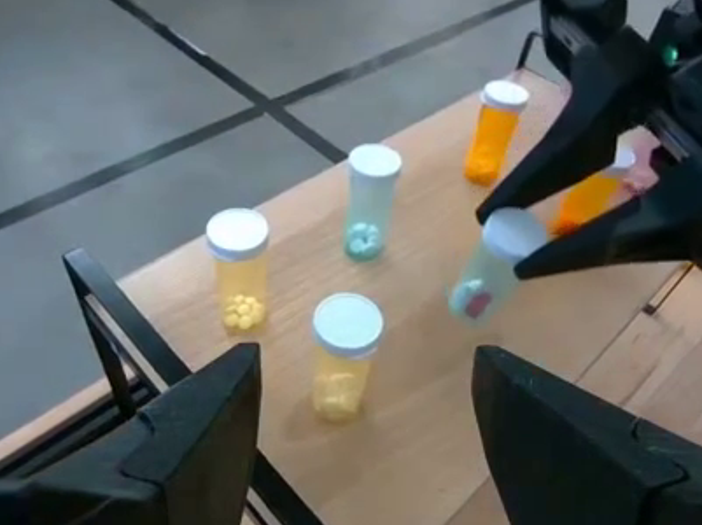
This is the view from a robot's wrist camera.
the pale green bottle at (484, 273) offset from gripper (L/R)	Right: 6 centimetres.
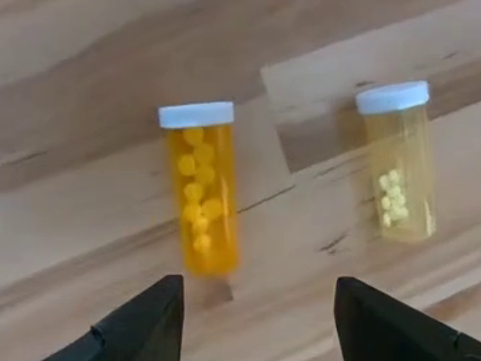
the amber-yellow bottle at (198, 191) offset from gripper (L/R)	Left: 2 centimetres.
